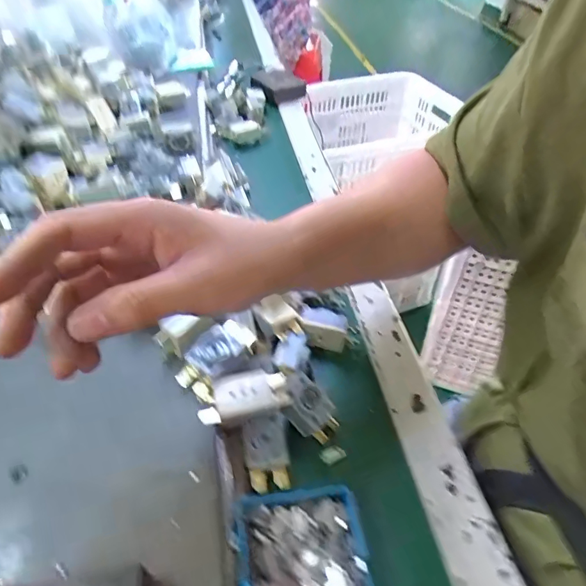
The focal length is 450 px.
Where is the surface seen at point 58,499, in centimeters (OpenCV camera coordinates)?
(-13.8, 12.2, 26.9)

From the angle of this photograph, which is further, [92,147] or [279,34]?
[279,34]

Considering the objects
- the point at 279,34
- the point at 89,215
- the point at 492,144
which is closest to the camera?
the point at 89,215

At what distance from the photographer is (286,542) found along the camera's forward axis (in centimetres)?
26.9

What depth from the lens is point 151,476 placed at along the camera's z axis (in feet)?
0.917

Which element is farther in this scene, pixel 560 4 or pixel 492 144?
pixel 492 144

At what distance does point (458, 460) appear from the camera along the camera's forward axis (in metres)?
0.318

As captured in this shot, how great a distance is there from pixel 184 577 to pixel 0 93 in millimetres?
513

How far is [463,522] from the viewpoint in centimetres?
29.0

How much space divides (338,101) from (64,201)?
926 millimetres

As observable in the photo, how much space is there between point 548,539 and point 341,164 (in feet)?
2.560

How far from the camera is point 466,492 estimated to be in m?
0.303

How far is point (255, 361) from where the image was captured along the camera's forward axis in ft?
1.114

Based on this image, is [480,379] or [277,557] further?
[480,379]

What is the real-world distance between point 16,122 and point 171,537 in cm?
44.5

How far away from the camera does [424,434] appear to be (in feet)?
1.090

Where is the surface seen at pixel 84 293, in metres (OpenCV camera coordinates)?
(-0.105, 0.000, 0.230)

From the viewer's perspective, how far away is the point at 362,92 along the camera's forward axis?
1222 mm

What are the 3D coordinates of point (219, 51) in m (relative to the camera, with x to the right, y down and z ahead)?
(-0.189, -0.618, 1.165)

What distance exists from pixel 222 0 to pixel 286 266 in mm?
1501

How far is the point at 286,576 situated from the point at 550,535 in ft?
0.551

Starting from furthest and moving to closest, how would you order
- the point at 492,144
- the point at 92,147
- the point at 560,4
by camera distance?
the point at 92,147 > the point at 492,144 > the point at 560,4

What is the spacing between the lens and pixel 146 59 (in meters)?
0.734
